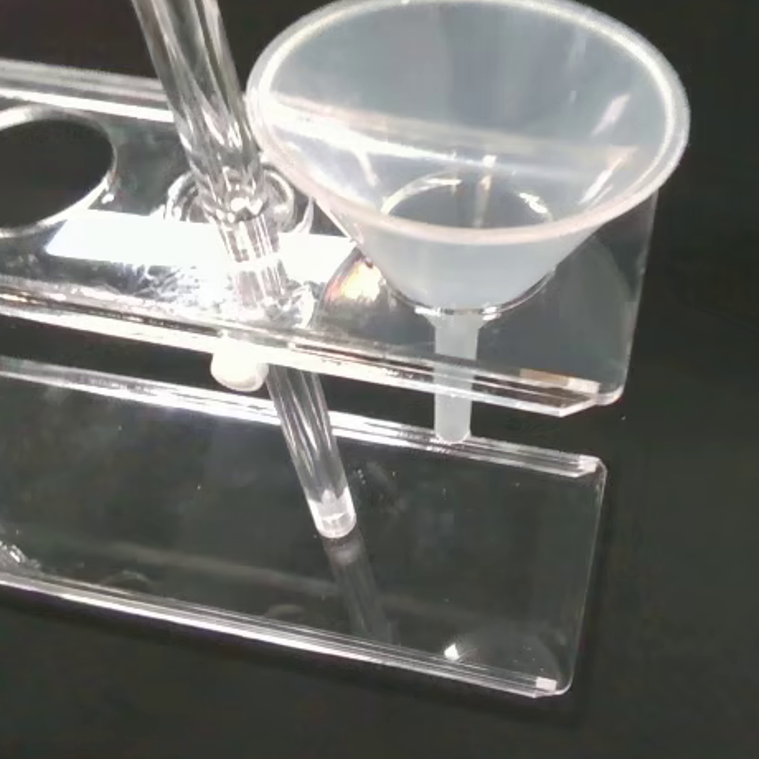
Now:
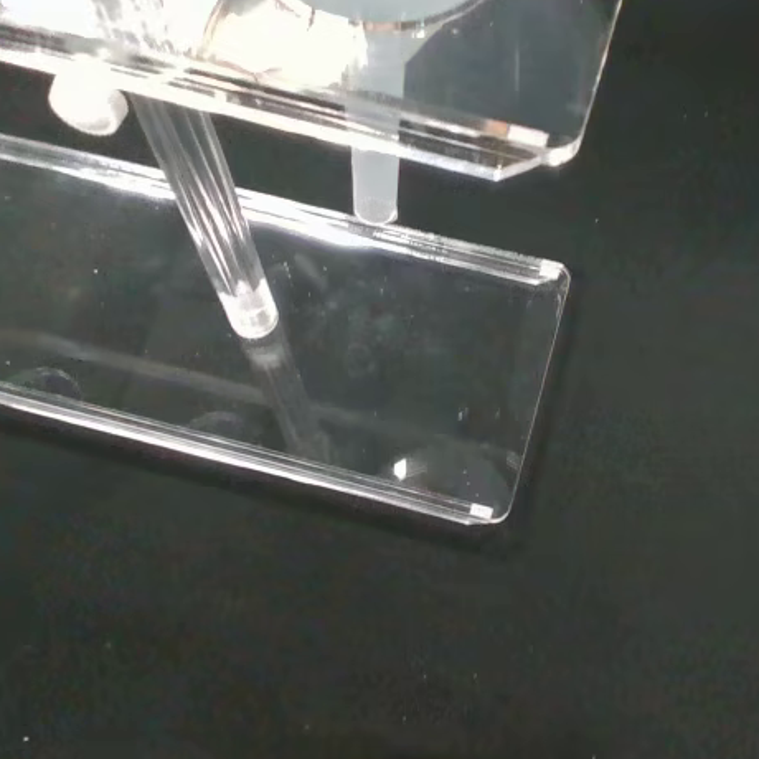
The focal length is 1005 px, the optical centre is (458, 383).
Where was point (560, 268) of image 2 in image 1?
[596, 461]
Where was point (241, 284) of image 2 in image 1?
[327, 493]
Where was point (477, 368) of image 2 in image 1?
[531, 554]
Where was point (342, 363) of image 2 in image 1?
[412, 556]
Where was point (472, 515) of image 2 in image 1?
[538, 688]
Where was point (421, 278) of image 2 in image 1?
[476, 476]
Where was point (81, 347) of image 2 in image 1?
[186, 554]
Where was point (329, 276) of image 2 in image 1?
[397, 480]
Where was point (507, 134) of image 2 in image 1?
[566, 384]
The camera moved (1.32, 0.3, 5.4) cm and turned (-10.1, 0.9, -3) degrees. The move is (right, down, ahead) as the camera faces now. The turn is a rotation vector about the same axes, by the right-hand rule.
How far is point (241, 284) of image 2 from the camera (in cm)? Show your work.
Match in image 1: (327, 493)
Lens distortion: small
Without the rotation = (327, 493) rotated by (10.1, -0.9, 3) degrees = (310, 308)
Parallax in x = 310 - 241 = 69 px
Pixels from centre = 310 - 458 = -148 px
Depth = (focal length × move right - pixels from centre × move ahead) / parallax = (1005 × 1.32 - (-148) × 5.4) / 69 = (1326.6 - (-799.2)) / 69 = 2125.8 / 69 = 30.8 cm
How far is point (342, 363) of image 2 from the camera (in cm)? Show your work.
Match in image 1: (412, 556)
Lens distortion: small
Without the rotation = (412, 556) rotated by (10.1, -0.9, 3) degrees = (393, 374)
Parallax in x = 393 - 342 = 51 px
Pixels from centre = 393 - 458 = -65 px
Depth = (focal length × move right - pixels from centre × move ahead) / parallax = (1005 × 1.32 - (-65) × 5.4) / 51 = (1326.6 - (-351)) / 51 = 1677.6 / 51 = 32.9 cm
